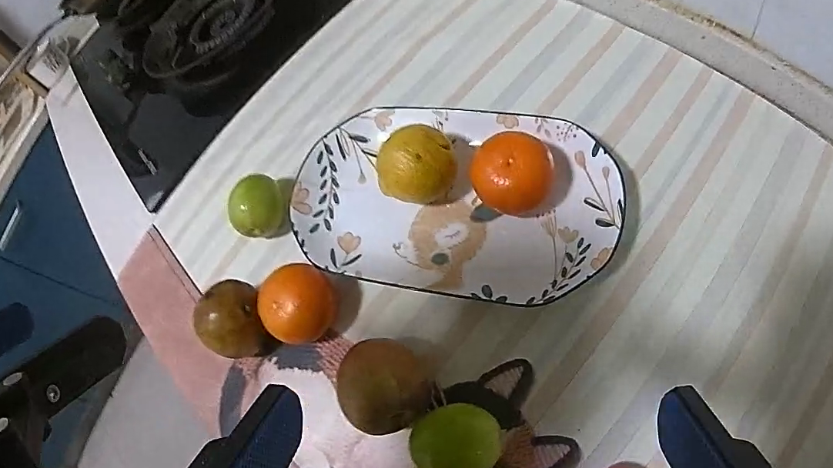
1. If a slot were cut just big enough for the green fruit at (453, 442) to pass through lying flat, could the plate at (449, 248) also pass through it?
No
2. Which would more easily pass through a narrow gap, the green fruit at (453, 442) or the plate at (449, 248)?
The green fruit
